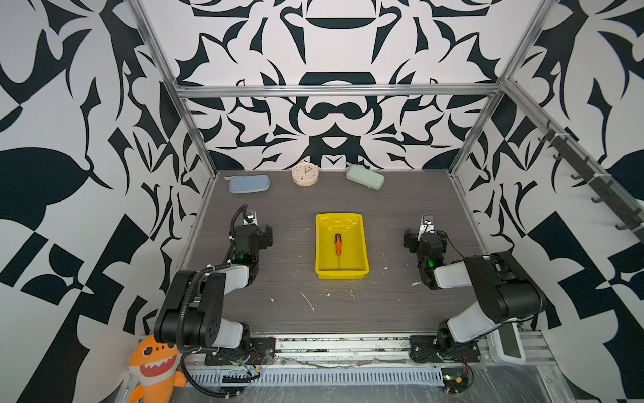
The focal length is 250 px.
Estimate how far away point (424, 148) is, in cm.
118.8
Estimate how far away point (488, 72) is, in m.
0.925
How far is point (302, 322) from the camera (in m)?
0.810
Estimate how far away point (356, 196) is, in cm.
115.9
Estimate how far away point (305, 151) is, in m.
1.196
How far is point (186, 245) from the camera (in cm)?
104.6
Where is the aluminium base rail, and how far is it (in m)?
(537, 350), 0.766 m
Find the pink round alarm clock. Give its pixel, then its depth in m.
(304, 174), 1.184 m
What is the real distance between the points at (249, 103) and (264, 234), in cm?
53.1
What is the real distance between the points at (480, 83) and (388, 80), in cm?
34.3
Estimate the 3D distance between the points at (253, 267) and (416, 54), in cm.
87.2
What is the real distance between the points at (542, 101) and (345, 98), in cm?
63.2
